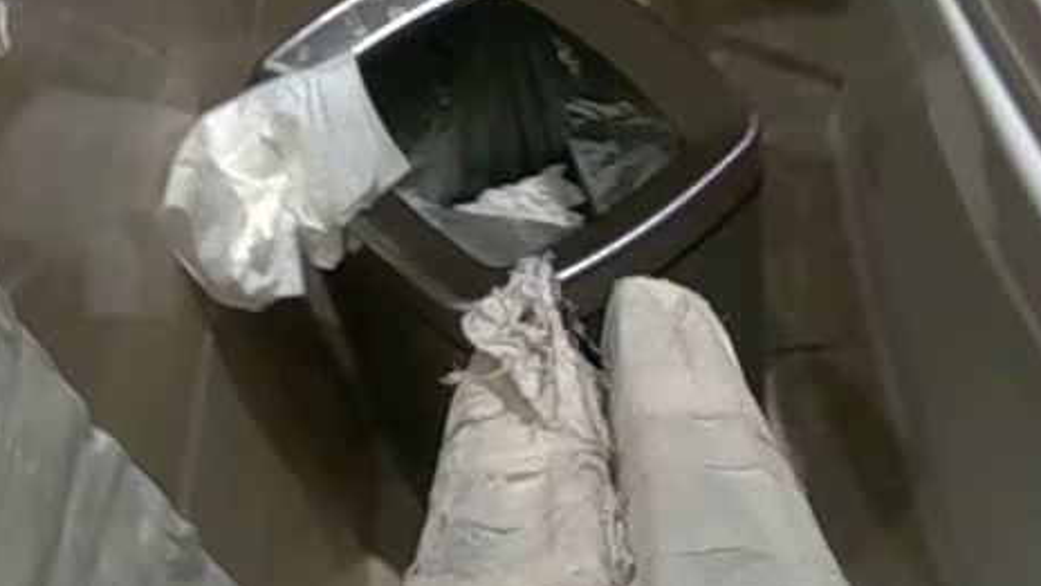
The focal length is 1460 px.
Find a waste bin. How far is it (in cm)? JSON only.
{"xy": [528, 72], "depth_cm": 76.7}
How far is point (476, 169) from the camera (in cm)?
82.0
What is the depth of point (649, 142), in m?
0.693
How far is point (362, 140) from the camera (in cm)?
63.6
